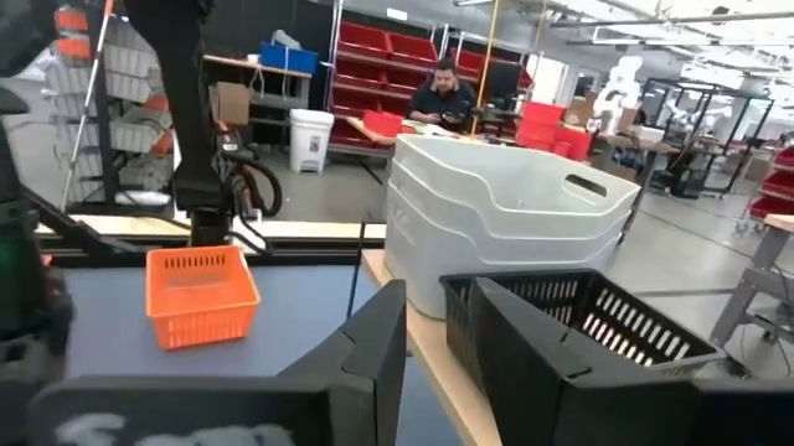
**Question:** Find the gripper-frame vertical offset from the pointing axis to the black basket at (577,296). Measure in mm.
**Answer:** 119 millimetres down

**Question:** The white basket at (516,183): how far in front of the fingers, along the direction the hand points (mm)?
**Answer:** 333 millimetres

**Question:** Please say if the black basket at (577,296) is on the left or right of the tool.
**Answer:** Right

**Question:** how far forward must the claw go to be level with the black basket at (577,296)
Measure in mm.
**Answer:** 198 millimetres

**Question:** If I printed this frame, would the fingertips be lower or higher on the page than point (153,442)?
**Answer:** Higher

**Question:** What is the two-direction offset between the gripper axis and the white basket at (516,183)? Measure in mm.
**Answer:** 119 millimetres to the right; 57 millimetres down

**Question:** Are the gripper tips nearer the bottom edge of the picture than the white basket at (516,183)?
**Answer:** Yes

